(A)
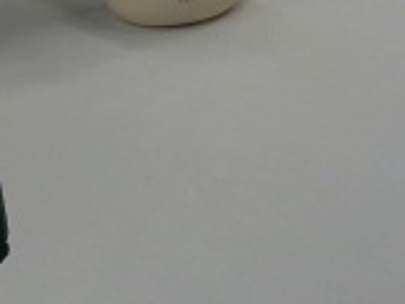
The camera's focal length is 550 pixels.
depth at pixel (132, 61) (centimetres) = 34.3
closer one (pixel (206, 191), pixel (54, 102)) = pixel (206, 191)
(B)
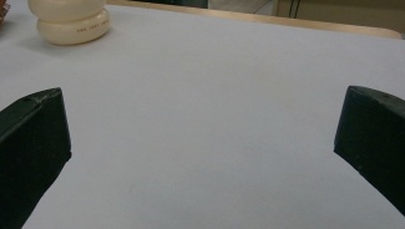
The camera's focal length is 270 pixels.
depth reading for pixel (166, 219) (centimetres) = 15.6
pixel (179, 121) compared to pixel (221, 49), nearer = pixel (179, 121)
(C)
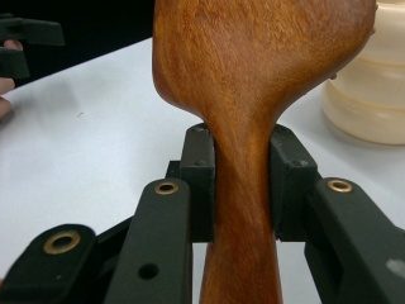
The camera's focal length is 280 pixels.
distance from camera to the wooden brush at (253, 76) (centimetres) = 7.9
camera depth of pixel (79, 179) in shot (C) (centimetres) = 24.6
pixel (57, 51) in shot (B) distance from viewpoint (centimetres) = 34.5
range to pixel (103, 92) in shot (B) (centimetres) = 26.3
